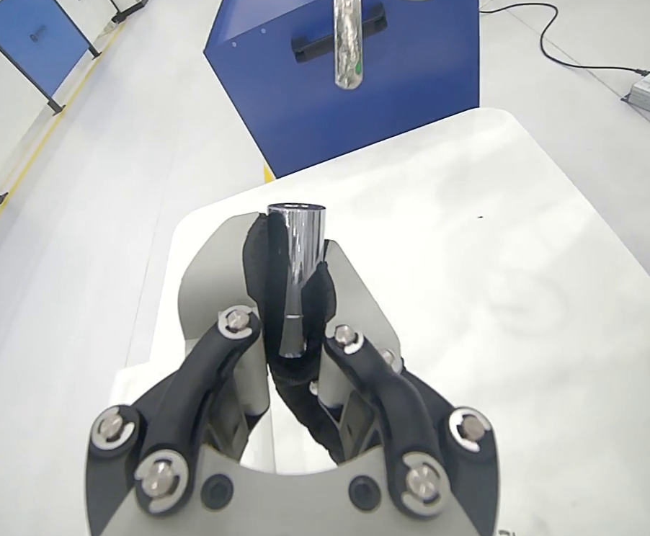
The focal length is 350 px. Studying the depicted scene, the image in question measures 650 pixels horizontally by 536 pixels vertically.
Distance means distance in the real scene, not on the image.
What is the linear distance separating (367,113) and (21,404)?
5.806 ft

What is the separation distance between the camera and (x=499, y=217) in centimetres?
43.6

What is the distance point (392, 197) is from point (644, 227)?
3.055 ft

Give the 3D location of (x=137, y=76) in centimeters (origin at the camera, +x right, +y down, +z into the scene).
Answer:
(-183.5, -188.2, 310.2)

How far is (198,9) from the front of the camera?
3.662 metres

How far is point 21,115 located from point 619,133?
14.954 ft

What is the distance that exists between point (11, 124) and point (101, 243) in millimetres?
2463

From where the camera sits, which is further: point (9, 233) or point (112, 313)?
point (9, 233)

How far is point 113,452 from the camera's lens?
65 millimetres

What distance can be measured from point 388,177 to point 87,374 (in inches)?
56.06

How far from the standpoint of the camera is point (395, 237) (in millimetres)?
468

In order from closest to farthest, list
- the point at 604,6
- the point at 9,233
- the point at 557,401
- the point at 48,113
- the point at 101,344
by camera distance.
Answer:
the point at 557,401, the point at 101,344, the point at 604,6, the point at 9,233, the point at 48,113

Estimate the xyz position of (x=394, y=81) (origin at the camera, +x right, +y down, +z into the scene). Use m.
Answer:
(0.115, -0.306, 0.556)

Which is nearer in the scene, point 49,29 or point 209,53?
point 209,53

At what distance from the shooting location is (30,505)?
1078 millimetres

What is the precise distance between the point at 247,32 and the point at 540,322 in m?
0.543

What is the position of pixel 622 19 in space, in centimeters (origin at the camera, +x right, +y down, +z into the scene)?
(133.6, -110.6, 145.8)

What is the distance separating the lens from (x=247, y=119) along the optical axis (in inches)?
23.55

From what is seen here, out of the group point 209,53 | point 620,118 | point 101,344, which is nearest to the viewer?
point 209,53

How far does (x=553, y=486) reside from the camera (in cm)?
28.7

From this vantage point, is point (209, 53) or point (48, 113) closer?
point (209, 53)

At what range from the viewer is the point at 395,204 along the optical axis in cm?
49.7

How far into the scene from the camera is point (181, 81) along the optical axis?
104.35 inches
